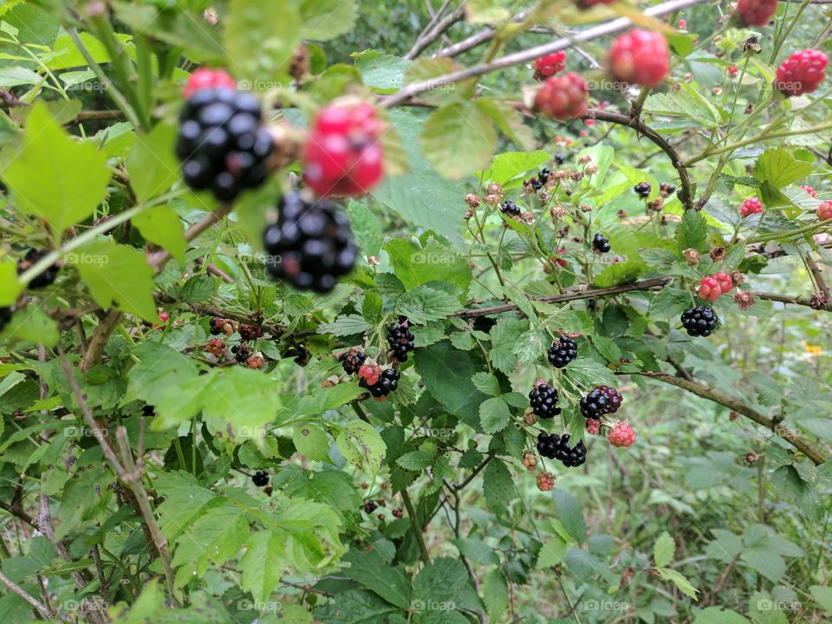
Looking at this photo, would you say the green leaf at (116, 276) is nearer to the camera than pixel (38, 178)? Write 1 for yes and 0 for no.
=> 0
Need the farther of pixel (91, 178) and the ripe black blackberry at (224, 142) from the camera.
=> Farther: pixel (91, 178)
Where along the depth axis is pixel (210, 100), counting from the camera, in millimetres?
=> 114 mm from the camera.
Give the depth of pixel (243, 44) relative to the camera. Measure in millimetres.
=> Somewhere near 119 mm.
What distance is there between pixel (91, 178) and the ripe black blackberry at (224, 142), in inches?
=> Looks like 1.8 in.
